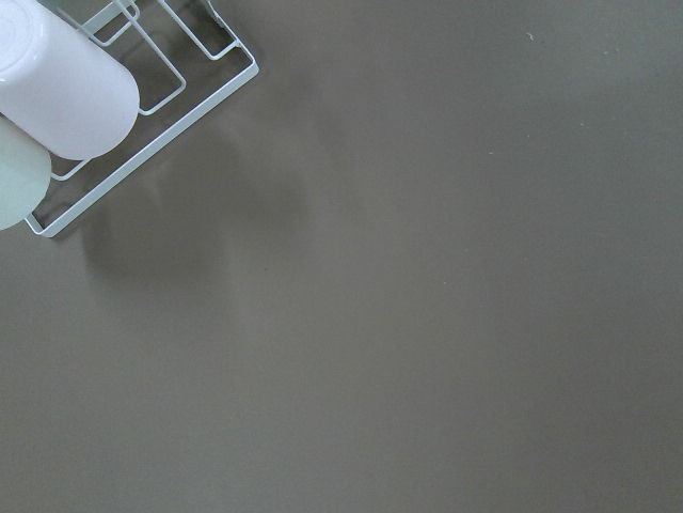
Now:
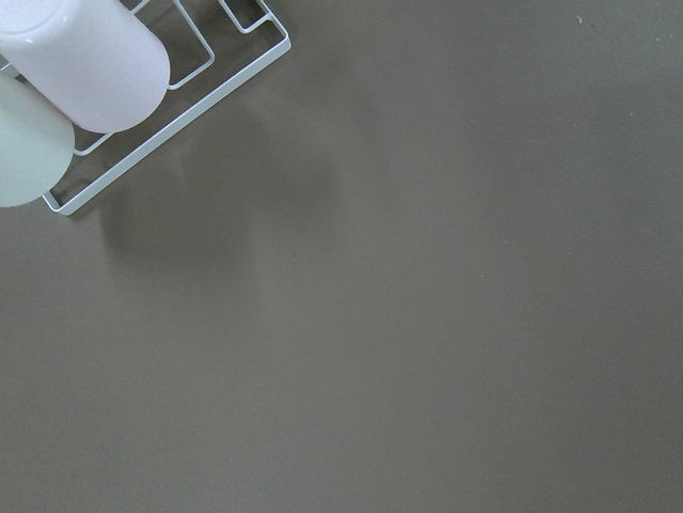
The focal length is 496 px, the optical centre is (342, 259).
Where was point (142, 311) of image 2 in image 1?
[122, 327]
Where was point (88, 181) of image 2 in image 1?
[68, 204]
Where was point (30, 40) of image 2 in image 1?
[3, 79]
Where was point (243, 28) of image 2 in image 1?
[212, 55]
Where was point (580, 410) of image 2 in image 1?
[541, 408]
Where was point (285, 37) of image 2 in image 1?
[252, 62]
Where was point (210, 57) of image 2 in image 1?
[182, 83]
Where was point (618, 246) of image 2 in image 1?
[573, 250]
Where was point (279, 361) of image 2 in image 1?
[253, 371]
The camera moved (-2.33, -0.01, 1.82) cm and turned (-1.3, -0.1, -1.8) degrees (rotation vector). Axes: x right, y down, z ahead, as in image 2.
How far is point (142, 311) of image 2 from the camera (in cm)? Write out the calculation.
Same point in image 1: (122, 327)
Lens distortion: small
Corrected for the turn = (122, 327) rotated by (1.3, 0.1, 1.8) degrees = (122, 309)
Shift in x = 122 - 142 = -20 px
Pixels from centre = 122 - 342 = -220 px
Depth = (focal length * move right - pixels from centre * move ahead) / shift = (496 * (-2.33) - (-220) * 1.82) / (-20) = (-1155.68 - (-400.4)) / (-20) = -755.28 / (-20) = 37.8 cm
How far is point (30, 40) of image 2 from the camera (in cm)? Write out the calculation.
Same point in image 1: (3, 79)
Lens distortion: small
Corrected for the turn = (3, 79) rotated by (1.3, 0.1, 1.8) degrees = (7, 56)
Shift in x = 7 - 30 = -23 px
Pixels from centre = 7 - 342 = -335 px
Depth = (focal length * move right - pixels from centre * move ahead) / shift = (496 * (-2.33) - (-335) * 1.82) / (-23) = (-1155.68 - (-609.7)) / (-23) = -545.98 / (-23) = 23.7 cm
